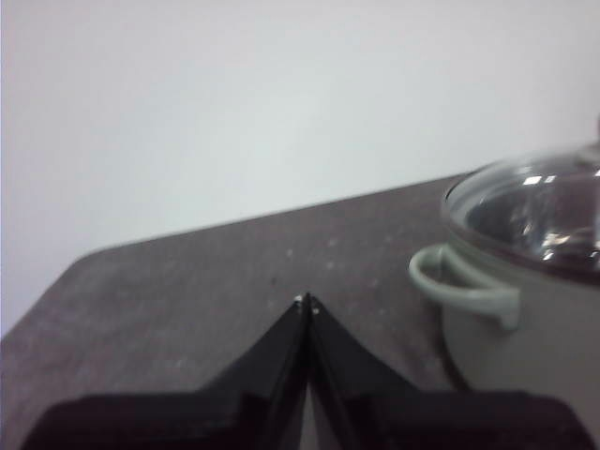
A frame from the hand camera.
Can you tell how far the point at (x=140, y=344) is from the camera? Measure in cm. 46.4cm.
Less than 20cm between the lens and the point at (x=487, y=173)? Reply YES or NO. NO
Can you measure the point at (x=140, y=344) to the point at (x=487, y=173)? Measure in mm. Best guess: 389mm.
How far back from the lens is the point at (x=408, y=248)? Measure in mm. Looks like 570mm.
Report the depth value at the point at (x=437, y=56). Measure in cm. It's 74.1cm away.
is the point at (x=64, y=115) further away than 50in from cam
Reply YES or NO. NO
